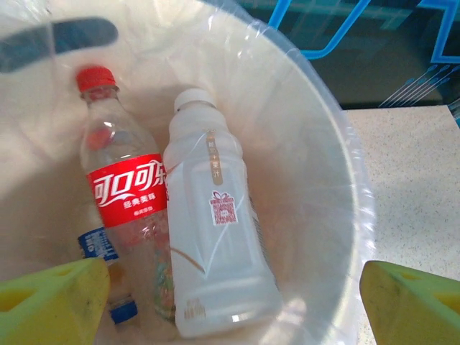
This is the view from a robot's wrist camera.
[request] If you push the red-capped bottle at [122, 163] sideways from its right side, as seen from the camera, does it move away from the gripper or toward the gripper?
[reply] Away from the gripper
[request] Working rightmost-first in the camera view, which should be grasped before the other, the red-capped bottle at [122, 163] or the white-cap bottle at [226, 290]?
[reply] The white-cap bottle
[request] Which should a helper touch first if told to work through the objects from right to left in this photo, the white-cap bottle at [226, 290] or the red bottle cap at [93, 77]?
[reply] The white-cap bottle
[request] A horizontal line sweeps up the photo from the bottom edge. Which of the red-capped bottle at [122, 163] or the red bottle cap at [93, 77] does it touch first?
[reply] The red-capped bottle
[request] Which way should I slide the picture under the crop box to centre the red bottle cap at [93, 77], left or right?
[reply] Right
